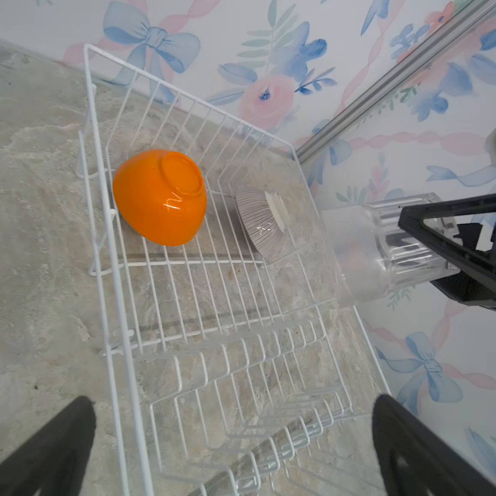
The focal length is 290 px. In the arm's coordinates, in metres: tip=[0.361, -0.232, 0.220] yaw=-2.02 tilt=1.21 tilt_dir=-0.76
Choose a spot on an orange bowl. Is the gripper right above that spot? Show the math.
Orange bowl: pixel (159, 188)
Spot straight below the gripper: (60, 449)
Error right in the picture ~ 0.008 m
Error up in the picture ~ 0.213 m
Picture right, in the arm's axes = (cos(yaw), sin(yaw)) = (cos(-2.02), sin(-2.02)) = (-0.434, -0.901)
Picture up, in the arm's axes = (-sin(yaw), cos(yaw)) = (0.901, -0.434)
Move = error right * picture right + error up * picture up = 0.008 * (-0.434, -0.901) + 0.213 * (0.901, -0.434) = (0.188, -0.100) m
Target = tip + move = (0.361, -0.232) + (0.188, -0.100) = (0.549, -0.332) m
Distance to move = sqrt(0.188**2 + (-0.100)**2) = 0.213 m
Lined up (within 0.02 m)? 0.213 >= 0.02, so no
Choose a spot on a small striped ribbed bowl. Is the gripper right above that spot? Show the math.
Small striped ribbed bowl: pixel (261, 210)
Spot straight below the gripper: (60, 449)
Error right in the picture ~ 0.164 m
Error up in the picture ~ 0.275 m
Picture right, in the arm's axes = (cos(yaw), sin(yaw)) = (cos(-2.02), sin(-2.02)) = (-0.434, -0.901)
Picture up, in the arm's axes = (-sin(yaw), cos(yaw)) = (0.901, -0.434)
Move = error right * picture right + error up * picture up = 0.164 * (-0.434, -0.901) + 0.275 * (0.901, -0.434) = (0.177, -0.267) m
Target = tip + move = (0.361, -0.232) + (0.177, -0.267) = (0.538, -0.499) m
Distance to move = sqrt(0.177**2 + (-0.267)**2) = 0.320 m
Lined up (within 0.02 m)? 0.320 >= 0.02, so no
